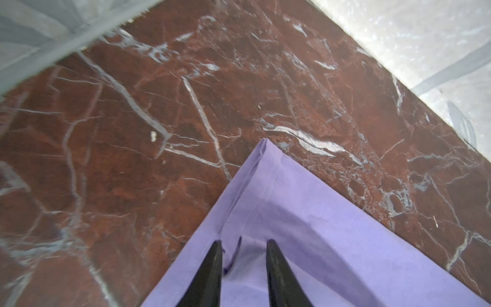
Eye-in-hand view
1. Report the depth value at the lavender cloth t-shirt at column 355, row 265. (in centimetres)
16.1 centimetres.
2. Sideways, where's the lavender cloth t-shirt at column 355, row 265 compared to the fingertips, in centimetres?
10.5 centimetres to the right.
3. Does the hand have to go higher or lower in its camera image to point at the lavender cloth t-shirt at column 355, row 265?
Down.
